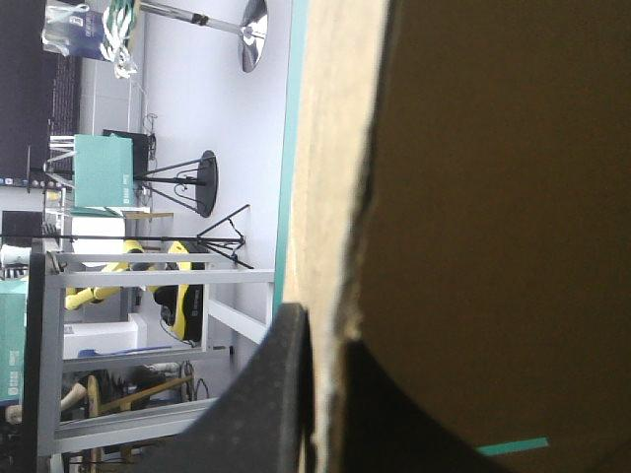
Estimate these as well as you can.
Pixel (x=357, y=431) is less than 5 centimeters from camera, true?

no

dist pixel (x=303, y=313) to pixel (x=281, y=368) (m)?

around 0.02 meters

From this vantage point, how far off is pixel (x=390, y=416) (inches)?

around 3 inches

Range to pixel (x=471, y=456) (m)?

around 0.06 meters

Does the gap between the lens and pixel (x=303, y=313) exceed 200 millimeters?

no

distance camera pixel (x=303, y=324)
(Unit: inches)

around 4 inches

